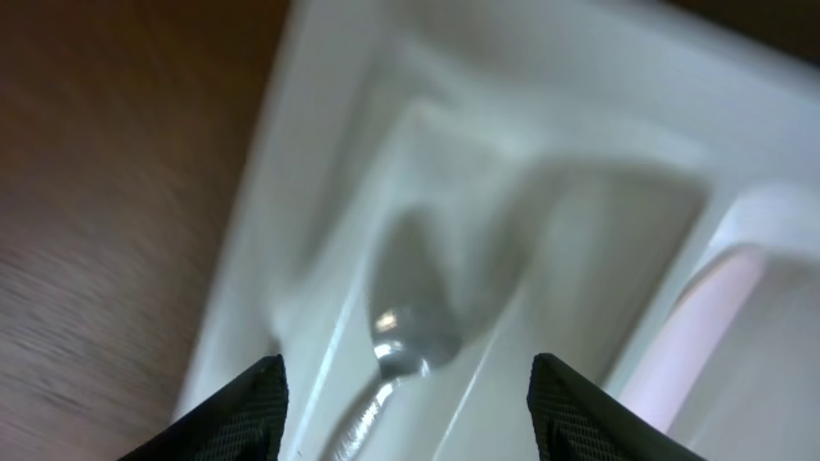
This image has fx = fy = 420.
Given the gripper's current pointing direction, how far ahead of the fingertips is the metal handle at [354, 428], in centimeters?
3.9 cm more.
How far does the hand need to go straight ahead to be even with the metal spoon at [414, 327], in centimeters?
The metal spoon at [414, 327] is 4.7 cm ahead.
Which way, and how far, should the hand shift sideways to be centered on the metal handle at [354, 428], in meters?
Just about 0.021 m left.
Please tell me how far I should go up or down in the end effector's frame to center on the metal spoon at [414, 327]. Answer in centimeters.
It's 2.3 cm down in the gripper's frame.
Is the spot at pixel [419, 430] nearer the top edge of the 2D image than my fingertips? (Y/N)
N.
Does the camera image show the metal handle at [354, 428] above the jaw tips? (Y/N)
N.
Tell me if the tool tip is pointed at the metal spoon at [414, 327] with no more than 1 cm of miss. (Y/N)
N.
